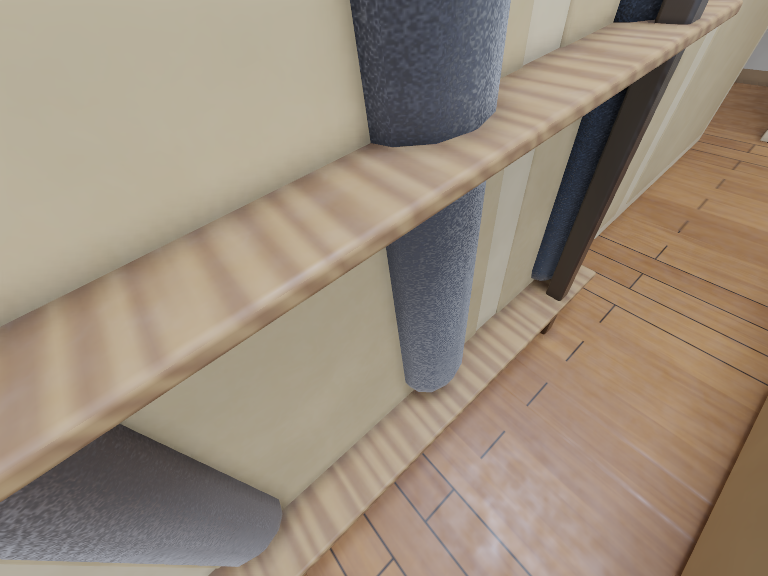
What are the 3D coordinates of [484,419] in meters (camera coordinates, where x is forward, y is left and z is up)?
(1.161, -0.361, -0.472)

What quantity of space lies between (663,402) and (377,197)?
1358 mm

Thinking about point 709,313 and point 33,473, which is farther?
point 709,313

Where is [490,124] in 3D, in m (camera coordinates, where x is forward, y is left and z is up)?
(0.413, -0.136, 0.209)

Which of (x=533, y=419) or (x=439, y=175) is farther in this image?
(x=533, y=419)

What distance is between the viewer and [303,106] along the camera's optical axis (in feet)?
1.109

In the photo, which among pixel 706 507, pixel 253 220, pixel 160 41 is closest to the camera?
pixel 160 41

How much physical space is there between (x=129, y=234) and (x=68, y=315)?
0.270 ft

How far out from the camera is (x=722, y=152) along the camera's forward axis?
2062 millimetres

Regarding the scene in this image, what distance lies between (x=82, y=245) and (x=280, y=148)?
7.80 inches

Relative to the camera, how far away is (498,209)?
76.2cm

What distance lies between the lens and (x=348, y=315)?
23.04 inches

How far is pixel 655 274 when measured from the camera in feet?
4.905

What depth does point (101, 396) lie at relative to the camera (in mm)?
216

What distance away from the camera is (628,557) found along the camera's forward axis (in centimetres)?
88.3

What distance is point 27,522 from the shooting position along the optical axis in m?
0.311

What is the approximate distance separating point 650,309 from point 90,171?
5.833 ft

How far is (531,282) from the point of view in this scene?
49.39 inches

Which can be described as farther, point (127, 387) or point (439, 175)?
point (439, 175)

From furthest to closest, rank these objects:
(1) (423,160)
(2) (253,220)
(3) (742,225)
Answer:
(3) (742,225), (1) (423,160), (2) (253,220)

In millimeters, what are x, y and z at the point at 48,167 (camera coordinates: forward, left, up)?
(240, 249, 89)

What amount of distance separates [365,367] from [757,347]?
1.530 meters

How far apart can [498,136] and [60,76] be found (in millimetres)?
399
